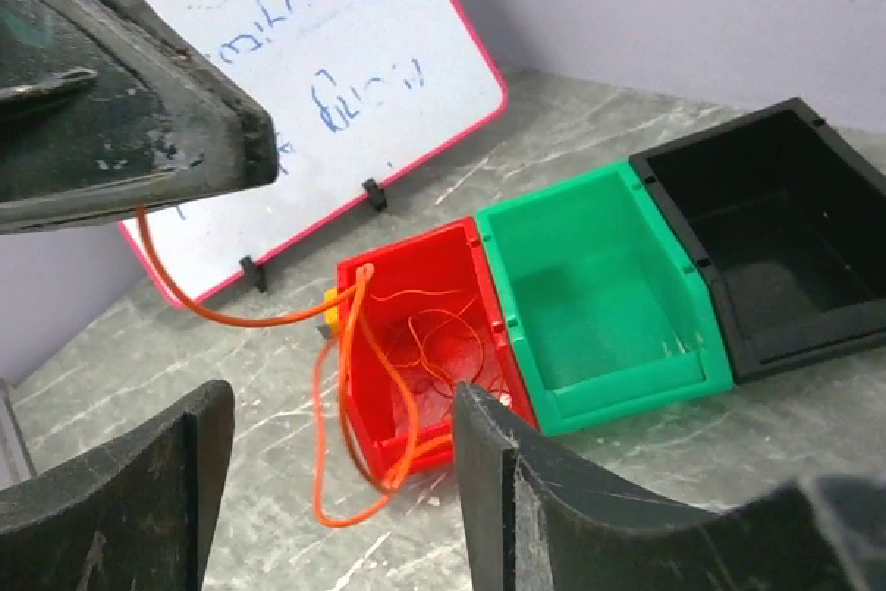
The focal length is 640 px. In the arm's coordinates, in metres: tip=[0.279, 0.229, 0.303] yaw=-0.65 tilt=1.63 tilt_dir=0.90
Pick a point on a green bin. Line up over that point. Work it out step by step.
Green bin: at (612, 323)
Going straight down, the gripper lands at: (341, 396)
Gap right in the picture ~ 0.091 m
Gap up in the picture ~ 0.242 m
Picture right, in the arm's axes = (cos(yaw), sin(yaw)) = (cos(-0.65), sin(-0.65)) = (0.796, -0.605)
Picture up, in the arm's axes = (-sin(yaw), cos(yaw)) = (0.605, 0.796)
Move = gap right * picture right + gap up * picture up = 0.091 * (0.796, -0.605) + 0.242 * (0.605, 0.796) = (0.219, 0.138) m
New position = tip + move = (0.279, 0.229) + (0.219, 0.138) = (0.498, 0.367) m
Distance to move = sqrt(0.219**2 + 0.138**2) = 0.259 m
Already lined up (within 0.02 m)? 0.259 >= 0.02, so no
